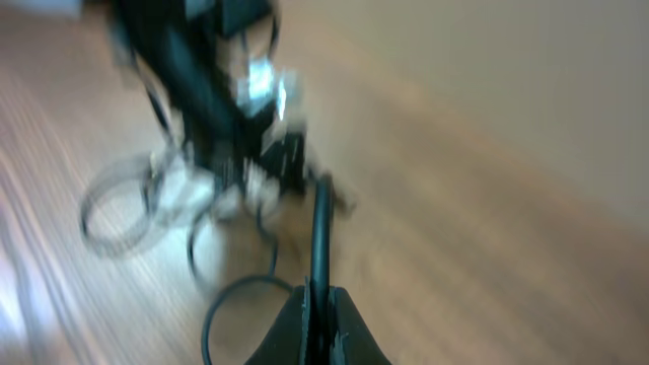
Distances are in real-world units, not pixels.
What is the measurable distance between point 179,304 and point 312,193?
0.688ft

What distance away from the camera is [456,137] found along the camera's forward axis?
53.1 cm

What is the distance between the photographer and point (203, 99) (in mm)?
273

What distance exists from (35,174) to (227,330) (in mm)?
331

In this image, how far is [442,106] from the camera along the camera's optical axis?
0.564 meters

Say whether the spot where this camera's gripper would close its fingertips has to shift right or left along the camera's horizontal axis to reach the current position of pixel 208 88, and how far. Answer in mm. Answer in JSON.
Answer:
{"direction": "left", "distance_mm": 93}

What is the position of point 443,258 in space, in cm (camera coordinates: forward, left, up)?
(42.2, -15.8, -9.8)

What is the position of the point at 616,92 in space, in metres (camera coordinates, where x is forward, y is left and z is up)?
(0.404, -0.366, 0.110)

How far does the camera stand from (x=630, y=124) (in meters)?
0.413

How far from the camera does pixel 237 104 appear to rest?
0.293 metres

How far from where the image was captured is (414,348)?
36.5cm

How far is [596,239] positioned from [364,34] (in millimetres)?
501

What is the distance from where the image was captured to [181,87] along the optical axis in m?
0.265

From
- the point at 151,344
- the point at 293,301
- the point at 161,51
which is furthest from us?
the point at 151,344

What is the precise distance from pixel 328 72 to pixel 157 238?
0.383 m

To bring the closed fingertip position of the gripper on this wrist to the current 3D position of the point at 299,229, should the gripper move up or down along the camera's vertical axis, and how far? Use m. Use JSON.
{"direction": "down", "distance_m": 0.027}

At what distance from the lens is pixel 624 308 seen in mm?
410

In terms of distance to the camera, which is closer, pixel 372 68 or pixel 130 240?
pixel 130 240

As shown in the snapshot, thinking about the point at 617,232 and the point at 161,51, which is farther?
the point at 617,232

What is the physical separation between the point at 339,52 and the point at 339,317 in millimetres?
606

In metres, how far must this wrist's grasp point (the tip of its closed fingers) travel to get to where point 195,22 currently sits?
0.250

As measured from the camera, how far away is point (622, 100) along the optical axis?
1.329 feet

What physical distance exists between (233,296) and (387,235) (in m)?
0.205

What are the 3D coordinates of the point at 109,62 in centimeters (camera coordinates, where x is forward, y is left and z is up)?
(54.4, 35.5, 20.0)

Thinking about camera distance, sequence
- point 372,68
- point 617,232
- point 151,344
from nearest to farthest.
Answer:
point 151,344
point 617,232
point 372,68

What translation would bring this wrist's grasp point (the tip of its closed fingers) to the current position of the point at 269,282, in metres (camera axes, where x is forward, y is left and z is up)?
(0.292, 0.061, -0.084)

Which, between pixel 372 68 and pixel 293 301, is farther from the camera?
pixel 372 68
